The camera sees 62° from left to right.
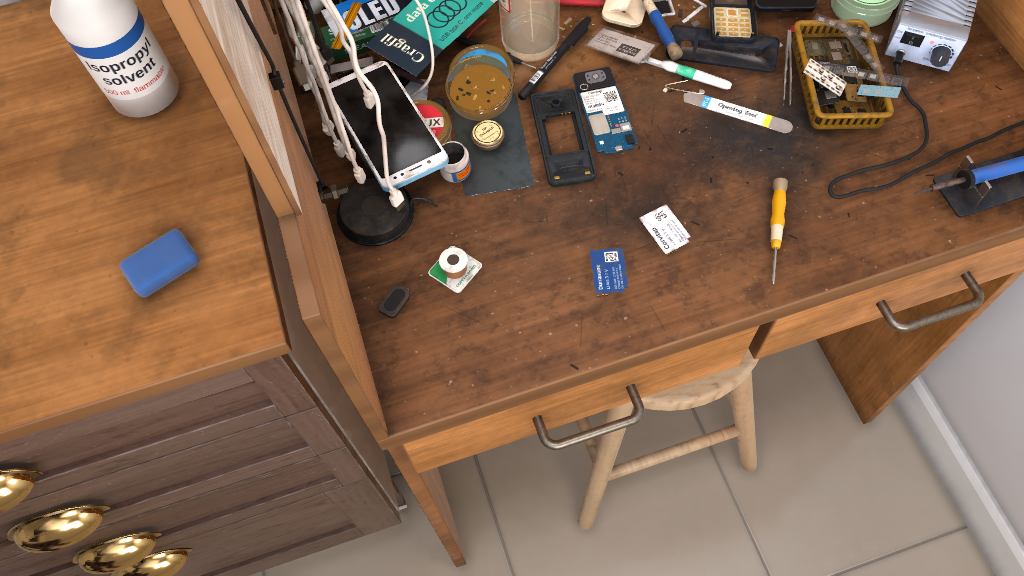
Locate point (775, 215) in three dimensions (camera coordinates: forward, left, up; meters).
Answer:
(0.834, -0.259, 0.071)

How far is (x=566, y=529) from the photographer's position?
1459 mm

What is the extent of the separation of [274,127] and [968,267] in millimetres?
715

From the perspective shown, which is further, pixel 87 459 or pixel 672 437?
pixel 672 437

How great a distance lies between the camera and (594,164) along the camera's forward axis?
879mm

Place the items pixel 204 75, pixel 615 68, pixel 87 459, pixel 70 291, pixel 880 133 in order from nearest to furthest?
pixel 204 75 → pixel 70 291 → pixel 87 459 → pixel 880 133 → pixel 615 68

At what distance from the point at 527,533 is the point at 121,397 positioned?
896 millimetres

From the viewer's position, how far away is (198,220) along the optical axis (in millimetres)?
779

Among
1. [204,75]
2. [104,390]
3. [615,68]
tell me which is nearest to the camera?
[204,75]

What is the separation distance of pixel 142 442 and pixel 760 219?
63.8 cm

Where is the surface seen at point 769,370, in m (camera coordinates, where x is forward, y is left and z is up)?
(1.578, -0.479, -0.154)

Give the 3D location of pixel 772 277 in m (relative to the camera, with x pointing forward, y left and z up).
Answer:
(0.808, -0.248, 0.010)

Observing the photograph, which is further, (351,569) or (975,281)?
(351,569)

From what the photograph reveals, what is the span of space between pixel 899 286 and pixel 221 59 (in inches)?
27.60

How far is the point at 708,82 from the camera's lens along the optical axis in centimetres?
92.3

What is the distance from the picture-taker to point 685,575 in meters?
1.416

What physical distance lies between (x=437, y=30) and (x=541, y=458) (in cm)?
84.7

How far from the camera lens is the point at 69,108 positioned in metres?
0.848

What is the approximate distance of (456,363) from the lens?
2.585 feet

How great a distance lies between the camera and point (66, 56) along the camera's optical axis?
0.881 m

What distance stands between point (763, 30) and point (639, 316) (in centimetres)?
39.3

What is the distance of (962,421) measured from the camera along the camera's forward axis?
1.376m

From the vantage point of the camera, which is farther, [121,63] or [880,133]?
[880,133]
